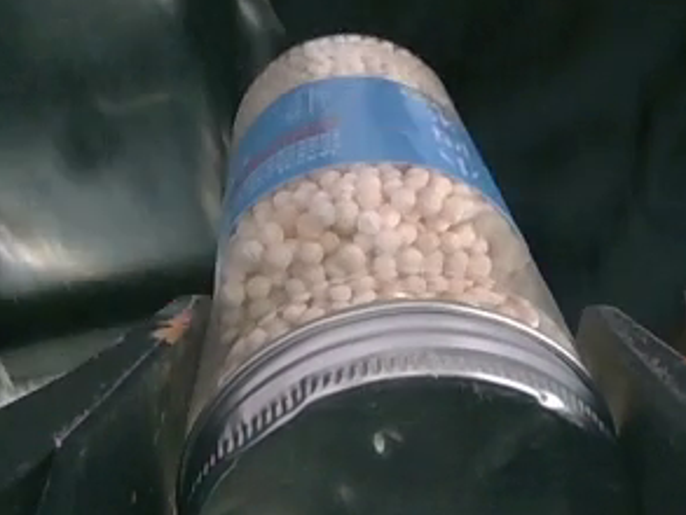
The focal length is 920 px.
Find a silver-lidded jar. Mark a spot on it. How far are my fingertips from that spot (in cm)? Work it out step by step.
Where the fingertips would meet: at (399, 325), depth ≈ 14.9 cm
Silver-lidded jar: at (408, 499), depth ≈ 10.4 cm
Ahead = object depth - fingertip depth = 10.4 - 14.9 = -4.5 cm
Right of the fingertips ≈ 0.1 cm
Down from the fingertips ≈ 1.4 cm
Distance = sqrt(ahead^2 + right^2 + down^2) = sqrt((-4.5)^2 + 0.1^2 + 1.4^2) = 4.7 cm
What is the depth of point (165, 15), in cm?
33.0
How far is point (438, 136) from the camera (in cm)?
16.6
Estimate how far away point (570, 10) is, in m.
0.387
